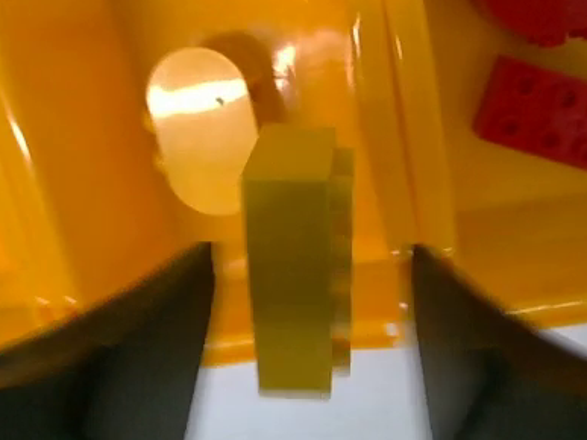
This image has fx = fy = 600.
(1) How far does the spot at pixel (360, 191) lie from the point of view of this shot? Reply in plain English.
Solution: From the lens, the spot at pixel (360, 191) is about 24.9 cm away.
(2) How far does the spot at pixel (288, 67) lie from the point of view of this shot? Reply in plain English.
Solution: From the lens, the spot at pixel (288, 67) is about 23.8 cm away.
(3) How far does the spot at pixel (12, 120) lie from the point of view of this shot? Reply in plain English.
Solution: From the lens, the spot at pixel (12, 120) is about 18.0 cm away.
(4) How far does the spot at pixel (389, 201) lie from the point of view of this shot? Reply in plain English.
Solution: From the lens, the spot at pixel (389, 201) is about 17.6 cm away.
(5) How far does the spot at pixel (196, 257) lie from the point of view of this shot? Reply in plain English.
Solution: From the lens, the spot at pixel (196, 257) is about 13.6 cm away.
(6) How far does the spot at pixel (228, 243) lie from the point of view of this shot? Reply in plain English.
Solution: From the lens, the spot at pixel (228, 243) is about 26.8 cm away.
